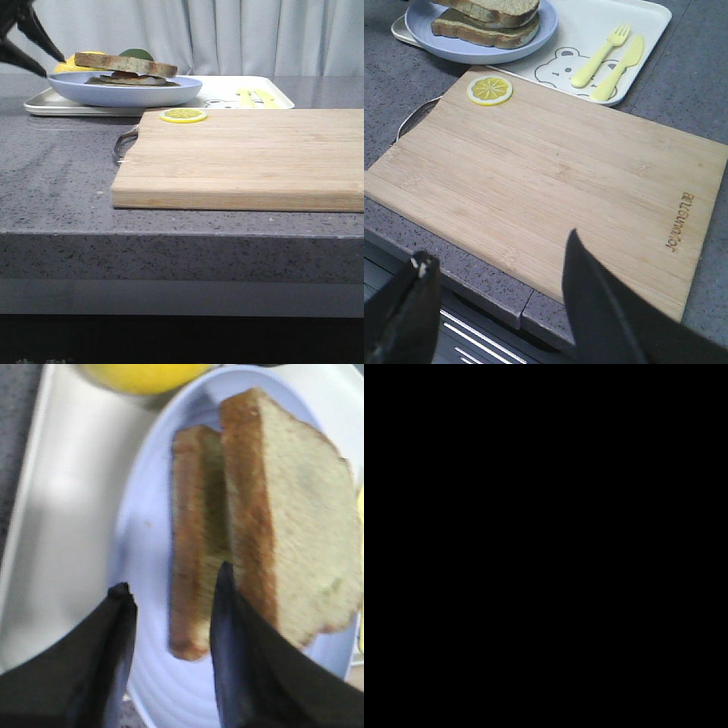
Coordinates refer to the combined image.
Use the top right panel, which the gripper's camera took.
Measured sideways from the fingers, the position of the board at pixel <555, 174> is 62 mm right.
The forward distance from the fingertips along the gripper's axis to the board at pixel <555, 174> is 267 mm.
